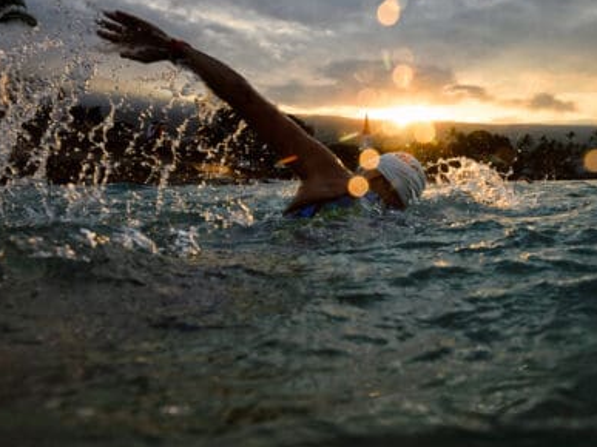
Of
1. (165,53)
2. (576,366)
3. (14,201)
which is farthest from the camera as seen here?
(14,201)

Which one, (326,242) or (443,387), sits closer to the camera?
(443,387)

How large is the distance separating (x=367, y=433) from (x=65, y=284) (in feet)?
8.01

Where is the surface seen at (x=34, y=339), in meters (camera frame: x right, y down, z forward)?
(-1.19, 0.53, 2.72)

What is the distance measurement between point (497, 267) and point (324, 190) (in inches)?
82.7

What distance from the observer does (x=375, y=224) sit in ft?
21.1

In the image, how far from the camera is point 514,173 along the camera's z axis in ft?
216

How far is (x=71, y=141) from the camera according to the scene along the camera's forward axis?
96.3 feet

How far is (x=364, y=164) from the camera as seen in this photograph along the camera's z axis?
6787 millimetres

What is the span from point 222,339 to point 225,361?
0.29 m

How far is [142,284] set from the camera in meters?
3.82

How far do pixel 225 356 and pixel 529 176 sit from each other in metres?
68.5

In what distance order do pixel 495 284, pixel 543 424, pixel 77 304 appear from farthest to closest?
1. pixel 495 284
2. pixel 77 304
3. pixel 543 424

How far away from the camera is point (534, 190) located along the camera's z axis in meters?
16.8

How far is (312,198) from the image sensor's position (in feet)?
20.1

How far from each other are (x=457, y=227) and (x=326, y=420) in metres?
5.08

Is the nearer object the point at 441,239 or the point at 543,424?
the point at 543,424

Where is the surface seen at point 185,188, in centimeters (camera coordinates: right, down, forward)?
(-345, -109, 1804)

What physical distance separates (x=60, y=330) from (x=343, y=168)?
3674 mm

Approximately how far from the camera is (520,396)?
7.32 ft

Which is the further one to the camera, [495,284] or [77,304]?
[495,284]

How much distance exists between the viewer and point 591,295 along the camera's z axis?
3.66m

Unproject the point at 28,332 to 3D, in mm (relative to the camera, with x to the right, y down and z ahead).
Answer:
(-1268, 510, 2823)
